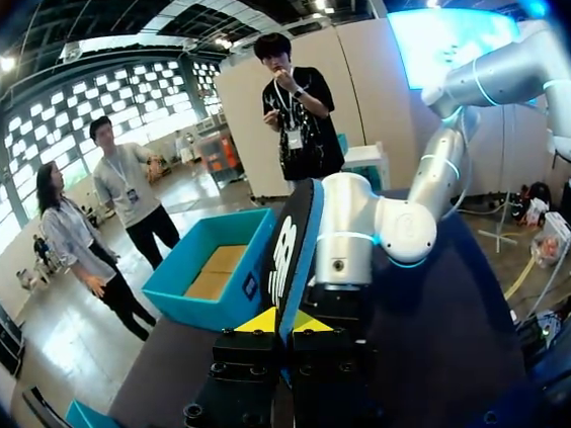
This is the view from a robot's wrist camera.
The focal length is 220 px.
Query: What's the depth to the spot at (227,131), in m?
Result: It's roughly 3.886 meters from the lens.
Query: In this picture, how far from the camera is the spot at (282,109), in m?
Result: Close to 1.100 meters.
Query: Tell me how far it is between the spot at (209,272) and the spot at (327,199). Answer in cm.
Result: Around 52.9 centimeters, point to point.
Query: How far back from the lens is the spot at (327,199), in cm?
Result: Maybe 34.8 centimeters.
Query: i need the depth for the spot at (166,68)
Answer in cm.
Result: The camera is 560.0 centimeters from the spot at (166,68).
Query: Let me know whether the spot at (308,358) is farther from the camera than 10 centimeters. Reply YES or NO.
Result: NO
